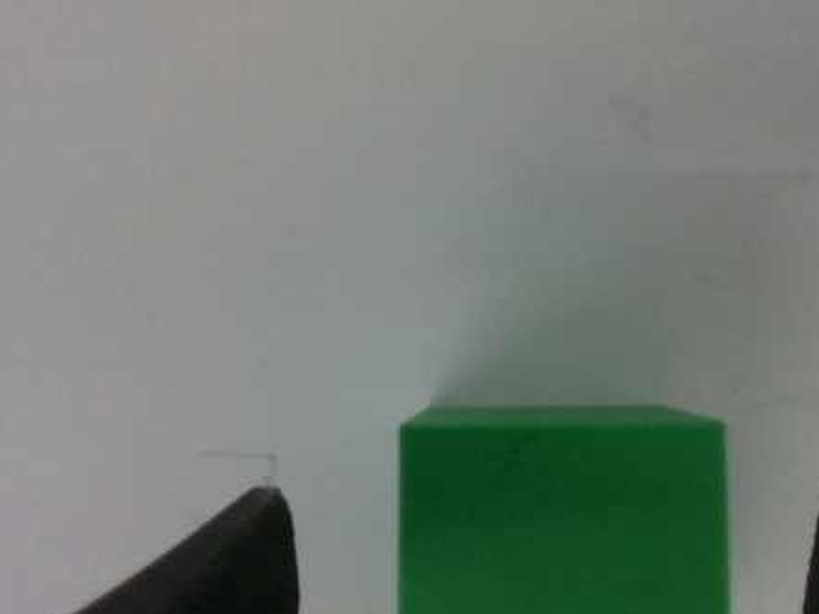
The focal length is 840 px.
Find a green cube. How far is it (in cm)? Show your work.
Location: (564, 557)
Edge pixels: (401, 538), (725, 538)
Apparent size = 725 - 401 = 324 px
Actual size ≈ 4.8 cm
Distance = focal length * actual size / apparent size = 840 * 4.8 / 324 = 12.4 cm
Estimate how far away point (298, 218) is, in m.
0.168
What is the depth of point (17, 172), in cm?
16.7
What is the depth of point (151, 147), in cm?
16.8
